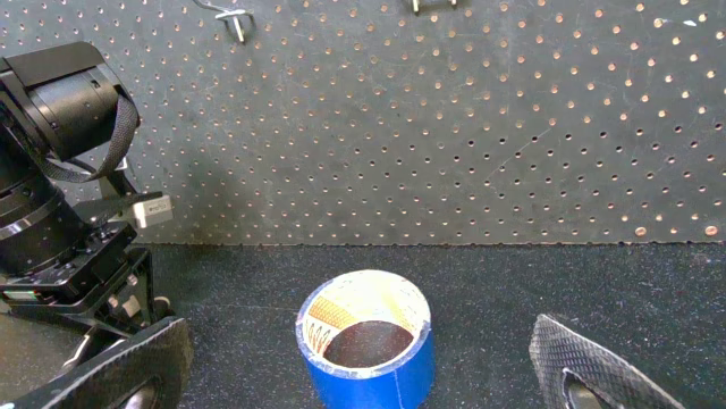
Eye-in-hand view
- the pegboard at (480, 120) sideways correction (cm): 9.5 to the right
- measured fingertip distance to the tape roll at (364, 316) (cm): 20.8
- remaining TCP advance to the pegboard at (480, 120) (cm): 23.6
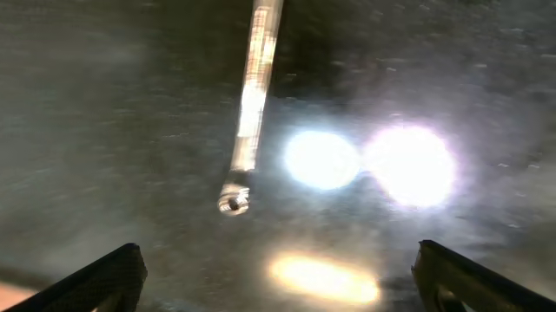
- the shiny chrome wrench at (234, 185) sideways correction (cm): 3.5 to the left
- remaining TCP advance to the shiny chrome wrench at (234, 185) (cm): 10.8
